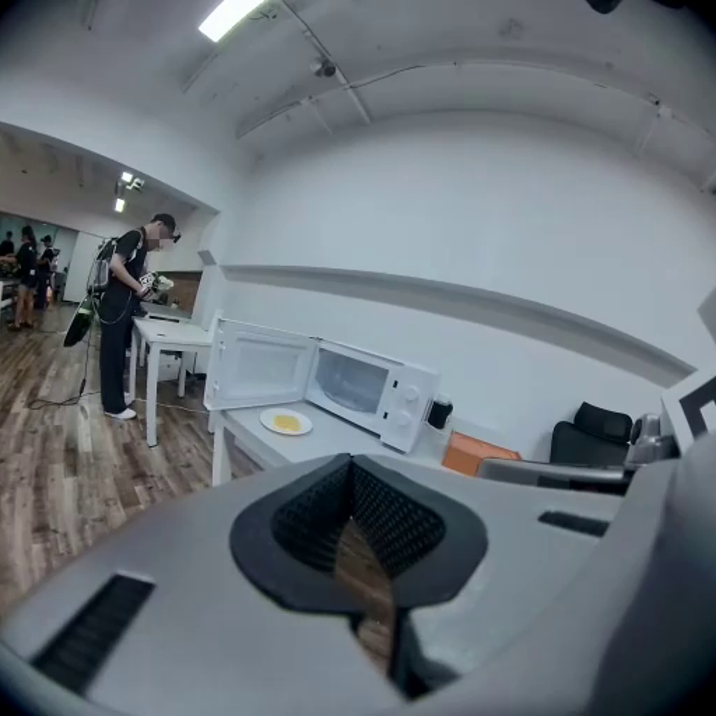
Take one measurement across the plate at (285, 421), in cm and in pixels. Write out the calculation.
Physical size: about 15.4 cm
Opposite edges: (260, 422), (312, 422)
Size in pixels = 312 - 260 = 52 px
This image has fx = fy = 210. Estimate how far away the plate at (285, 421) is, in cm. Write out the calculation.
Depth = focal length * physical size / size in pixels = 210 * 15.4 / 52 = 62.2 cm
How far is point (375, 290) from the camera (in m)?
1.479
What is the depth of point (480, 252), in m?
1.027
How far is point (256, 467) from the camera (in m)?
1.355
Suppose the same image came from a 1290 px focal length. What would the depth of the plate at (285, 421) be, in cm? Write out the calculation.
Depth = focal length * physical size / size in pixels = 1290 * 15.4 / 52 = 382.0 cm
